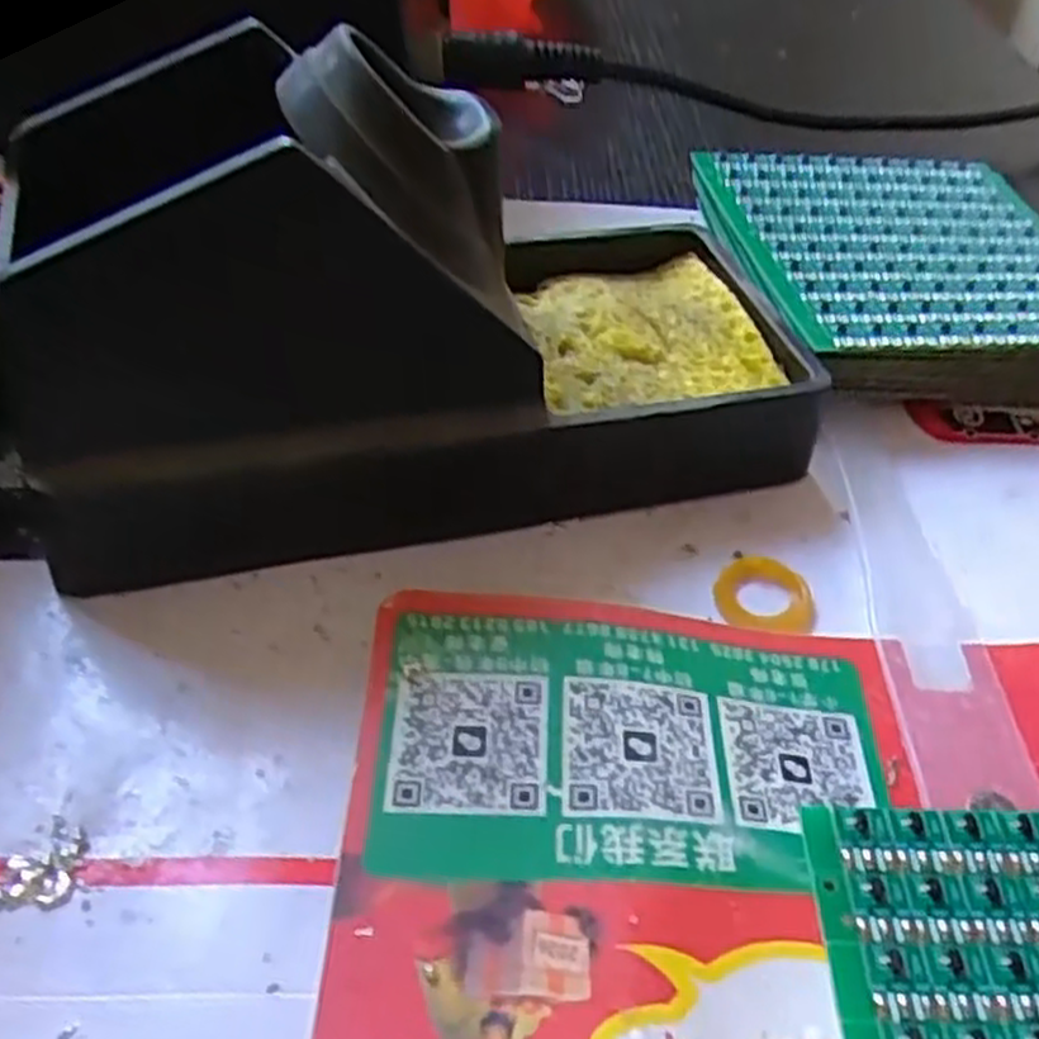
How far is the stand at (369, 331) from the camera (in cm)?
18.5
